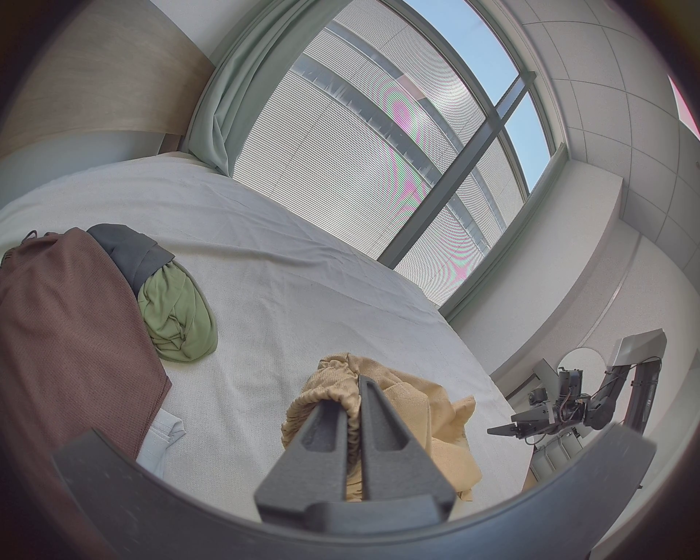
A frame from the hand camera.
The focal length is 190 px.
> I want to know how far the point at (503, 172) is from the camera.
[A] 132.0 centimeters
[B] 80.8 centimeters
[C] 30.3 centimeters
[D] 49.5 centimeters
A
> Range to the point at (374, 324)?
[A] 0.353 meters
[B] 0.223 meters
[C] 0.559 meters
C
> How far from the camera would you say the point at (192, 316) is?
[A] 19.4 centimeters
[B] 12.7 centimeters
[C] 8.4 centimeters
A
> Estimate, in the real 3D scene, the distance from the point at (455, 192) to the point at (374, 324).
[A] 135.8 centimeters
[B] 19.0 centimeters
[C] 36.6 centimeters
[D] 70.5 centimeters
A
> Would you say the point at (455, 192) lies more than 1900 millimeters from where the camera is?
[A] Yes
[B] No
B
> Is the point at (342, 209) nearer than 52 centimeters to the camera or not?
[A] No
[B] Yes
A
